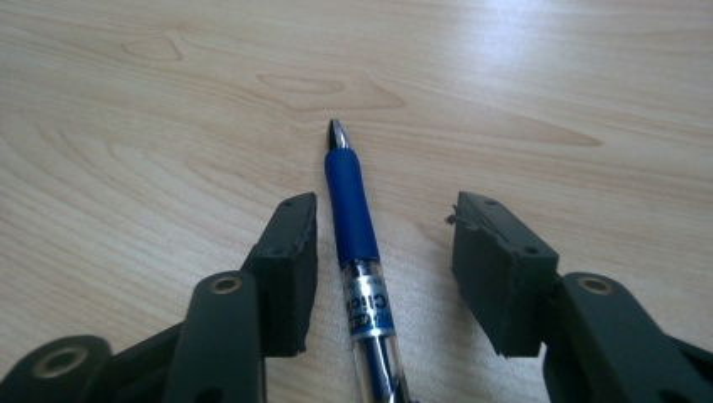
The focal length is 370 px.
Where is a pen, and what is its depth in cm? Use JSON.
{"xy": [379, 370], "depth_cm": 9.0}
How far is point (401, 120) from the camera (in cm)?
13.9
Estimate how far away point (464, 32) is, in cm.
16.4
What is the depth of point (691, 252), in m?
0.111
